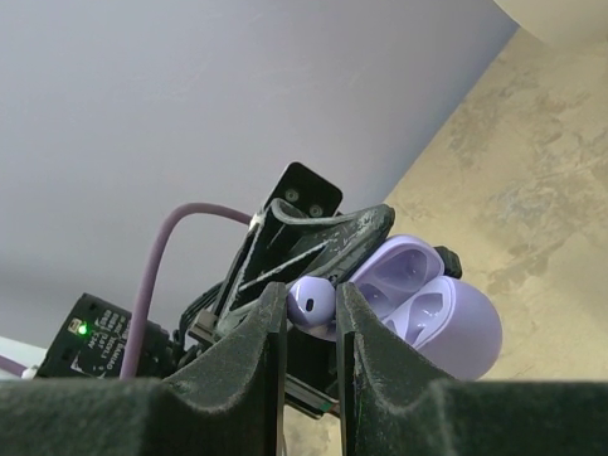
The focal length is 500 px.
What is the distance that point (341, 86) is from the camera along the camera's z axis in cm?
65.5

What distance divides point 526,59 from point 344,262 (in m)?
0.511

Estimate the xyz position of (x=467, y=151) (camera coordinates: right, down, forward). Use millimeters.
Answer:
(189, -88, 567)

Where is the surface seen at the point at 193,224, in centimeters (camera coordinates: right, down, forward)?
(-15.5, -0.4, 69.8)

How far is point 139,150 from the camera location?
652mm

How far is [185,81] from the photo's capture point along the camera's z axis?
24.75 inches

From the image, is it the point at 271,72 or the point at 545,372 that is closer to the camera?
the point at 545,372

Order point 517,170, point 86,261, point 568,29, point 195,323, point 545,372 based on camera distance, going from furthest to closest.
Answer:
point 86,261
point 517,170
point 568,29
point 545,372
point 195,323

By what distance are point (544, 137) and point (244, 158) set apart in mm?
373

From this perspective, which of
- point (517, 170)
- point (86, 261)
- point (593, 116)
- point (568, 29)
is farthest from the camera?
point (86, 261)

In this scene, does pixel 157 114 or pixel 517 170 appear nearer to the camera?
pixel 517 170

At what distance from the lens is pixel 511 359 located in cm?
36.2

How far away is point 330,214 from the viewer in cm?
31.1

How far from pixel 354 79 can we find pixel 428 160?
0.145 m

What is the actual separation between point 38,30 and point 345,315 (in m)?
0.622

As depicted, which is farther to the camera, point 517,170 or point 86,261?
point 86,261

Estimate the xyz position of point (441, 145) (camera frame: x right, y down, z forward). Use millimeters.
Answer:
(175, -105, 628)

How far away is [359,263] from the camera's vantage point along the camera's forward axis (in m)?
0.165

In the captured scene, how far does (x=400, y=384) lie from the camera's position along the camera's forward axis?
7.3cm

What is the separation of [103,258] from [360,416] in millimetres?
698

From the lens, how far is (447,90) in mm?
672

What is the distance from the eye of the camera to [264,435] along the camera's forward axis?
7.6cm

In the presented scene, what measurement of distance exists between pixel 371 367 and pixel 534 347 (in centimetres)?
31.8
